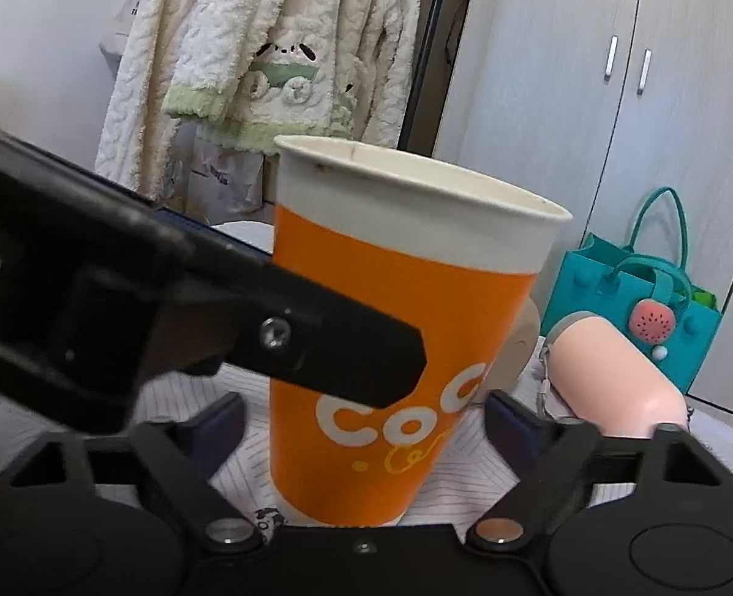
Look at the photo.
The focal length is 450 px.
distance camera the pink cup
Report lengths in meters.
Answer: Approximately 0.247 metres.
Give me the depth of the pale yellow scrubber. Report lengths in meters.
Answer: I can't see the pale yellow scrubber here.
